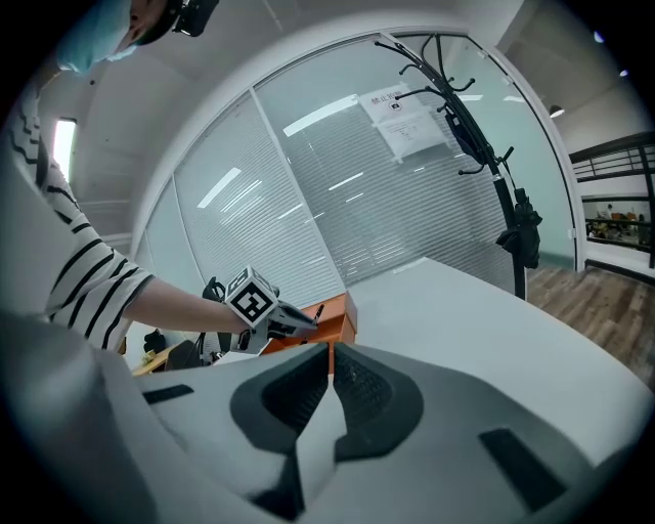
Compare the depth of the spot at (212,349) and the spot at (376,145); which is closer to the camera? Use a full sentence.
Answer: Looking at the spot at (212,349) and the spot at (376,145), the camera sits closer to the spot at (376,145).
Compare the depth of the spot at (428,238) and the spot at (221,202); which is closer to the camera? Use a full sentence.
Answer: Looking at the spot at (428,238) and the spot at (221,202), the camera sits closer to the spot at (428,238).
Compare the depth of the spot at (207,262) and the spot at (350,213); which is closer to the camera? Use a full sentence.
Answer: Looking at the spot at (207,262) and the spot at (350,213), the camera sits closer to the spot at (350,213).
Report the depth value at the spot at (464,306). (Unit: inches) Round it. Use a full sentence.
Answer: Seen from the camera, the spot at (464,306) lies at a depth of 10 inches.
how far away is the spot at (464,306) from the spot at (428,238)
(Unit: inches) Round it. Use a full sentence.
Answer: The 3D distance between the spot at (428,238) and the spot at (464,306) comes to 21 inches.
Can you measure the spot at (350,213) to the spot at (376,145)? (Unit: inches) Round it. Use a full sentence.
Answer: The spot at (376,145) lies at a distance from the spot at (350,213) of about 15 inches.
